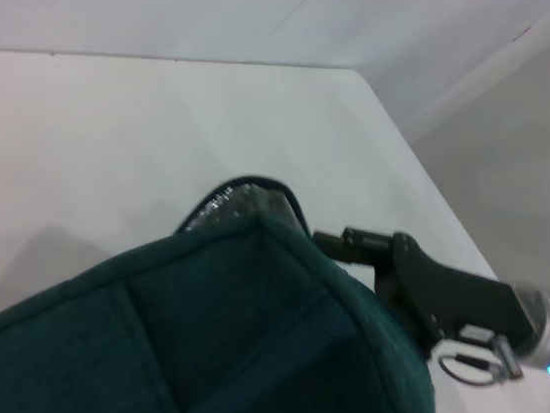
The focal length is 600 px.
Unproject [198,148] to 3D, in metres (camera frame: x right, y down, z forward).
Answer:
(-0.066, -0.049, 0.518)

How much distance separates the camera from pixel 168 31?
50.5cm

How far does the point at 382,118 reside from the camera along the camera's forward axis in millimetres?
841

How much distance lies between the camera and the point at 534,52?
4.406 ft

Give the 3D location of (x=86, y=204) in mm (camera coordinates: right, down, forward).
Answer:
(-125, -1, 401)

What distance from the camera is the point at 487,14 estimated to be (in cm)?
91.5

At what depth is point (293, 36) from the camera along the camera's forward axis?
641 mm

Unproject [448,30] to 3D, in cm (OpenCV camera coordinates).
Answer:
(25.0, -25.5, 89.3)

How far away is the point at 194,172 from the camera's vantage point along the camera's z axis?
1.629 feet

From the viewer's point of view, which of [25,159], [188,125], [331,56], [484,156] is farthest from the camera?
[484,156]

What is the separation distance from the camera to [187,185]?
483mm

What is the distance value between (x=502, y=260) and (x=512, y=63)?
0.484 metres

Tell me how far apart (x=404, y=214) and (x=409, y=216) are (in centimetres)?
1.1

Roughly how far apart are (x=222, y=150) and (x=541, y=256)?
1173 millimetres

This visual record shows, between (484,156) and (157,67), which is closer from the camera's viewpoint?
(157,67)

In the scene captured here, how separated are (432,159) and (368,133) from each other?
2.586ft

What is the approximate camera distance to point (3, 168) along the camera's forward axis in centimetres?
37.1

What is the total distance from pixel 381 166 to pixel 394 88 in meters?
0.323

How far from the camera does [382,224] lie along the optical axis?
2.232 ft

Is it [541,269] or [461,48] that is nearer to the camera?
[461,48]

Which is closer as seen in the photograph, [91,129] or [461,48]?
[91,129]

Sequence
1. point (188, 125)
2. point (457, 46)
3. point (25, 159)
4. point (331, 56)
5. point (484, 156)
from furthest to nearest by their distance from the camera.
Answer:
point (484, 156) > point (457, 46) > point (331, 56) > point (188, 125) > point (25, 159)

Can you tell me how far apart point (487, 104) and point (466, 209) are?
259 millimetres
